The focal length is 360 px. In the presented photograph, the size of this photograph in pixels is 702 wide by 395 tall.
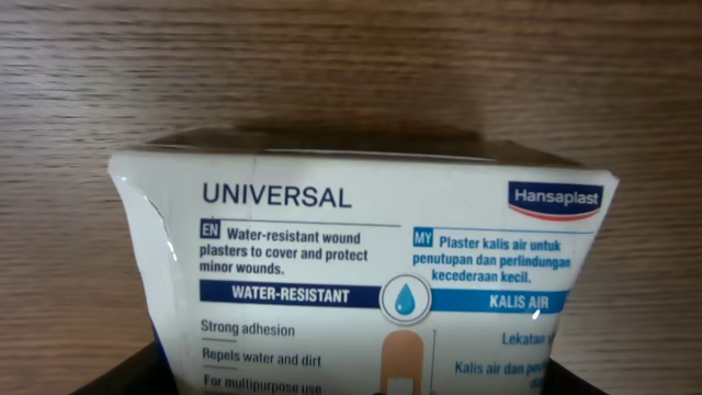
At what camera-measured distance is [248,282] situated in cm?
5.6

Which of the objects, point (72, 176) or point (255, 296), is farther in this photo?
point (72, 176)

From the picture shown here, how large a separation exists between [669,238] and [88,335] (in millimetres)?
182

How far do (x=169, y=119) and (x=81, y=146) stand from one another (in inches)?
1.03

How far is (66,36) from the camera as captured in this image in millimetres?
89

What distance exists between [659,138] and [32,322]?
0.194 meters

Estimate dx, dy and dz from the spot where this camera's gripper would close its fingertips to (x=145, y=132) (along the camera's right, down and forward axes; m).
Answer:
(-0.055, -0.052, 0.001)

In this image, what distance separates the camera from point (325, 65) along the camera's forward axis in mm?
91

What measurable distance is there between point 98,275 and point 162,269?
0.226 ft

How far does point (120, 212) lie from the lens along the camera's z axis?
102mm

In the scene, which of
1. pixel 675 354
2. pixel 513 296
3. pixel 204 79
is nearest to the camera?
pixel 513 296

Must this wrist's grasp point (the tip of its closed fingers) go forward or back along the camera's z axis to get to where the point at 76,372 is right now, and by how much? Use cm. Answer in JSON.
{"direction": "forward", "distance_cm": 2.1}

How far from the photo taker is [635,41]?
0.296ft

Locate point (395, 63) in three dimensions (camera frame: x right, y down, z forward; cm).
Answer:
(1.2, -3.4, 9.1)

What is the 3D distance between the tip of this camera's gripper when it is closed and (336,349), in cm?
3.9

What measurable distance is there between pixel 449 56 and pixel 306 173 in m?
0.059

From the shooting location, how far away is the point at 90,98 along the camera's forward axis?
0.306 feet

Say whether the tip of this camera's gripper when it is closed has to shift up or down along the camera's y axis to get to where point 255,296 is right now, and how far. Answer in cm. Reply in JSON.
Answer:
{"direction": "up", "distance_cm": 1.9}

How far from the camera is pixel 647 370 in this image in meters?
0.118

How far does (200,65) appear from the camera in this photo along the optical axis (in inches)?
3.59

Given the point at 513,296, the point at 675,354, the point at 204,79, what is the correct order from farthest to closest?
the point at 675,354 > the point at 204,79 > the point at 513,296

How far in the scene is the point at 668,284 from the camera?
109 millimetres

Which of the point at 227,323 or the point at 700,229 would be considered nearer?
the point at 227,323

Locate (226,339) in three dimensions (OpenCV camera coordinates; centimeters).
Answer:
(-2.0, 2.4, 5.8)

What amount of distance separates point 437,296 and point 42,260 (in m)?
0.116

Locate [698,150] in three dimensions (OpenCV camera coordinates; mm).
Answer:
(97, -13, 98)

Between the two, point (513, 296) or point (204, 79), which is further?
point (204, 79)
